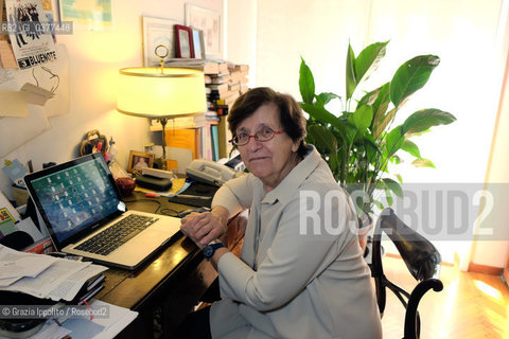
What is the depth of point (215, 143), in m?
2.386
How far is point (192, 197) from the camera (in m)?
1.648
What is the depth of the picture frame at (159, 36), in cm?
207.0
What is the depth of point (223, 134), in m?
2.438
